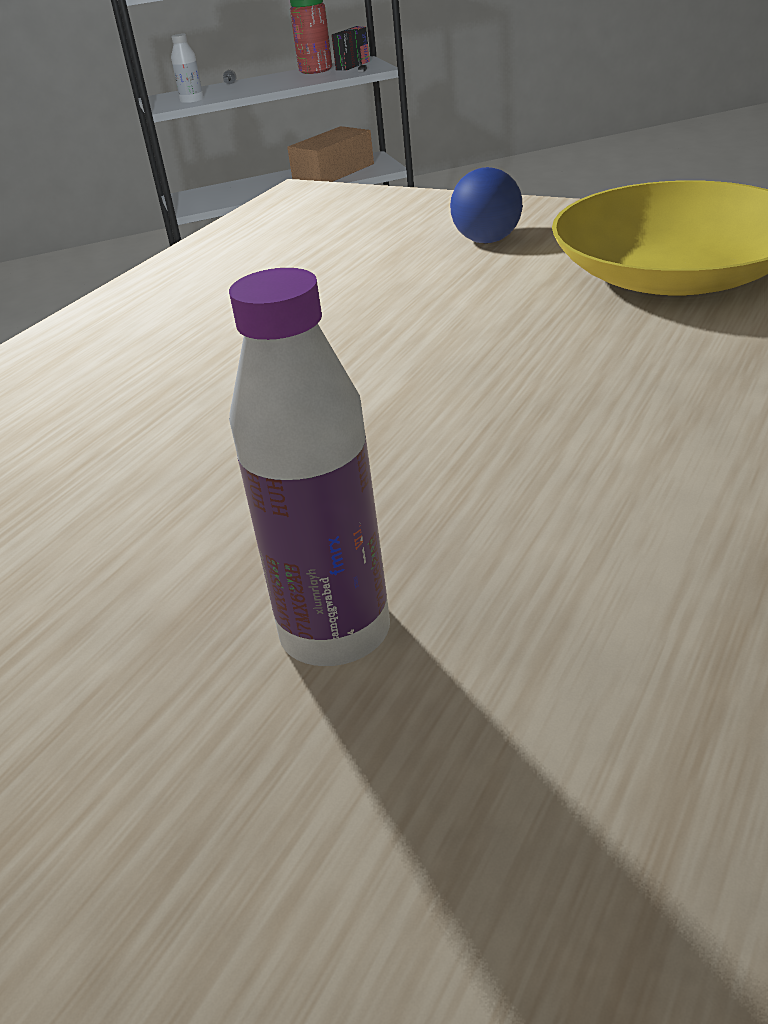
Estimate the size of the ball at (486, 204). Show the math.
Actual span ≈ 5.5 cm
Edges: (486, 167), (486, 242)
Span in pixels = 242 - 167 = 75 px
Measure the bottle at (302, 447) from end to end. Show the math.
Actual span ≈ 16.1 cm
Edges: (263, 270), (350, 661)
Span in pixels = √((350 - 263)² + (661 - 270)²) = 401 px
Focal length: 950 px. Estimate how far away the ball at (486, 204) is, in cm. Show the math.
Distance = focal length × actual span / span in pixels = 950 × 5.5 / 75 = 69.7 cm
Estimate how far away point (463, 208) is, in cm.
72.7
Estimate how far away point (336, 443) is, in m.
0.337
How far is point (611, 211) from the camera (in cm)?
72.1
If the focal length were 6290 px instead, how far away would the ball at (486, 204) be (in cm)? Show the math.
Distance = focal length × actual span / span in pixels = 6290 × 5.5 / 75 = 461.3 cm
